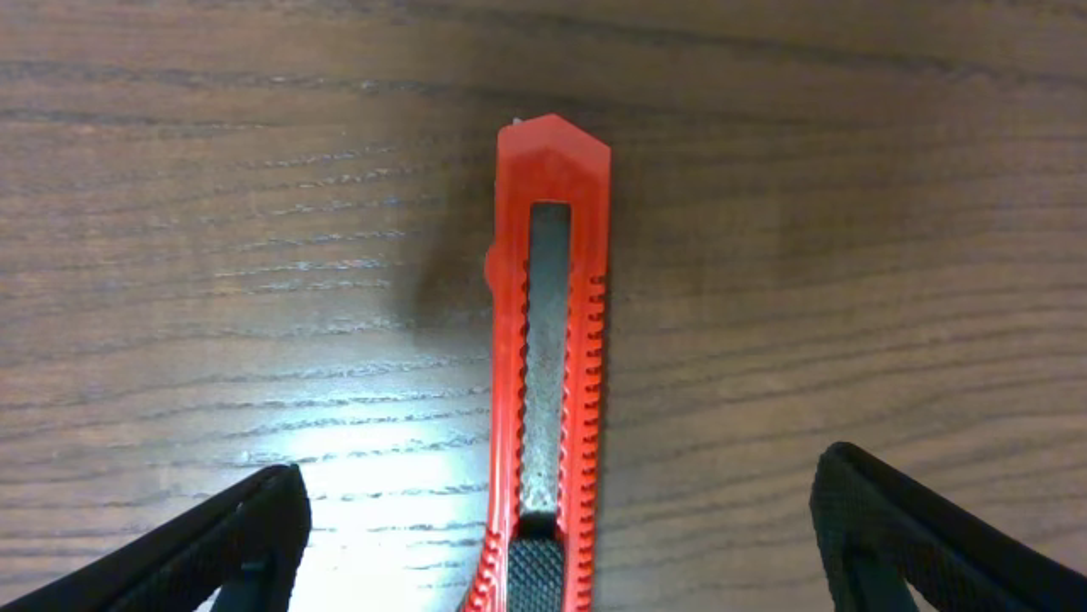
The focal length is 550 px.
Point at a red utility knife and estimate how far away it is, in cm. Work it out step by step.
Pixel: (549, 249)
Endpoints: (493, 361), (601, 369)
Size in pixels = √((601 − 493)² + (369 − 361)²) = 108 px
Real size ≈ 2.5 cm
Depth = focal length × real size / size in pixels = 550 × 2.5 / 108 = 12.7 cm
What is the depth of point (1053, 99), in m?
0.120
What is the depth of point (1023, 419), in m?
0.134
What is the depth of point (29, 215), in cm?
12.7
